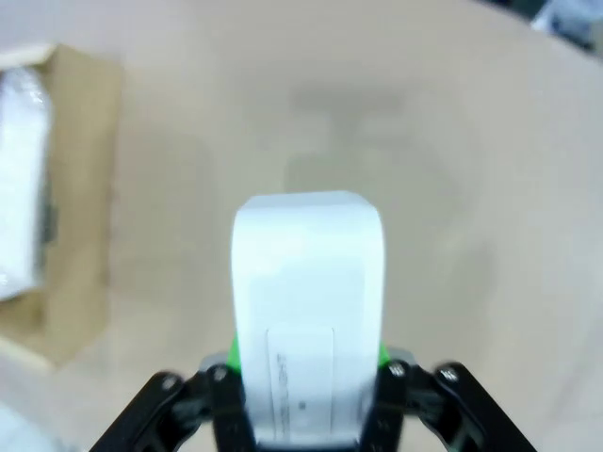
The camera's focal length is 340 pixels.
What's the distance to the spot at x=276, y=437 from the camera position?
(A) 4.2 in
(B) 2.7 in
(A) 4.2 in
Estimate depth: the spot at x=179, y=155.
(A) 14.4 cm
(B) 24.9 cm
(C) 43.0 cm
(B) 24.9 cm
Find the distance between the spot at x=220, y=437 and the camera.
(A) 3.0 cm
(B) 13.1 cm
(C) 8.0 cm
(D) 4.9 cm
(C) 8.0 cm
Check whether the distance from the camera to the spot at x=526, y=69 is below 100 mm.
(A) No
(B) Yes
(A) No
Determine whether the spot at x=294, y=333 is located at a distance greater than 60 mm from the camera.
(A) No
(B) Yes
(B) Yes
